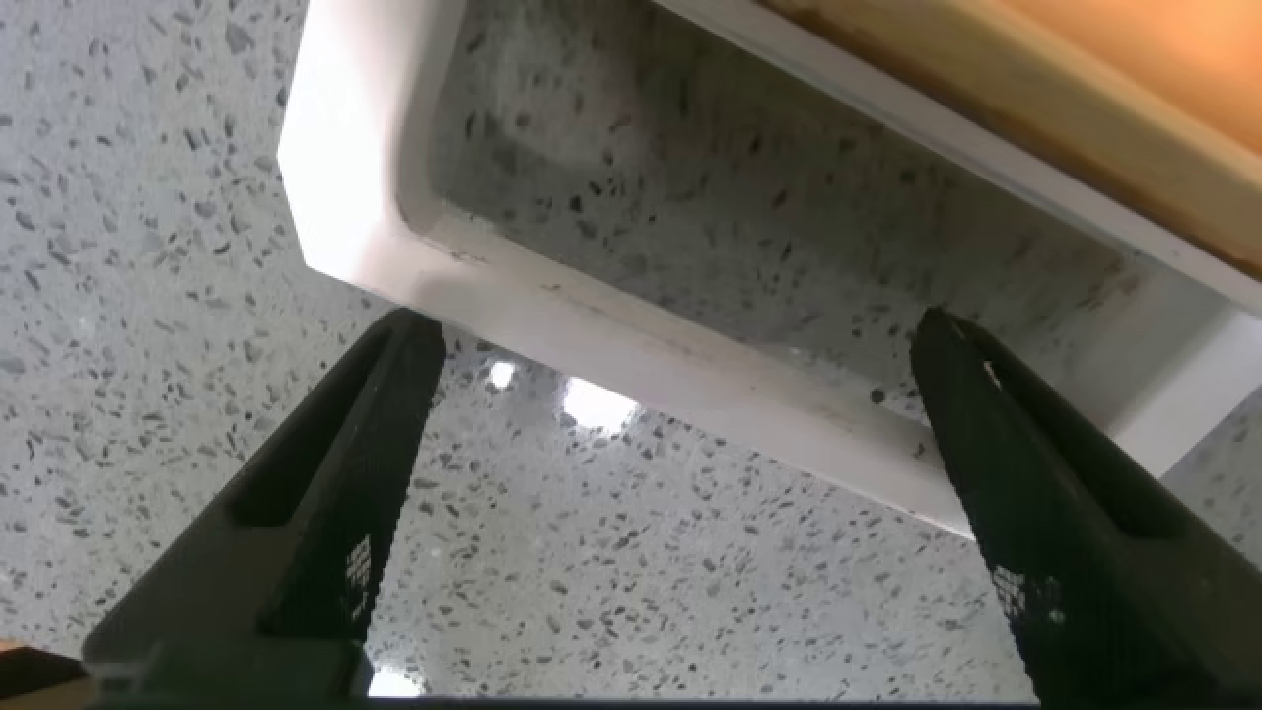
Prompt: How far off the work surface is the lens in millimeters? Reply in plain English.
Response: The lens's height over the work surface is 125 mm.

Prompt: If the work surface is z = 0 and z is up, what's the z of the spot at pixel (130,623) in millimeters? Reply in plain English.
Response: Measured up from the work surface, the spot at pixel (130,623) is at 75 mm.

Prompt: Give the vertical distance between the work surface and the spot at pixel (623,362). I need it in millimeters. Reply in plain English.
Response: Relative to the work surface, the height of the spot at pixel (623,362) is 31 mm.

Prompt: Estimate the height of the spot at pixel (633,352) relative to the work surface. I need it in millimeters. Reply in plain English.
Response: Measured up from the work surface, the spot at pixel (633,352) is at 31 mm.

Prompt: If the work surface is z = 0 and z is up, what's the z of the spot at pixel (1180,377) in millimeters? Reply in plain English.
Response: The spot at pixel (1180,377) is 22 mm above the work surface.

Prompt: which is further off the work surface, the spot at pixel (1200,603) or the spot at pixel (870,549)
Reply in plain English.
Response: The one that's higher is the spot at pixel (1200,603).

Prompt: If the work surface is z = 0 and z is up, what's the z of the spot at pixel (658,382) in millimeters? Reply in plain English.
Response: The spot at pixel (658,382) is 30 mm above the work surface.

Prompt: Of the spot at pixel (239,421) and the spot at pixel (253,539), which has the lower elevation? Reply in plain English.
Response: The one that's lower is the spot at pixel (239,421).

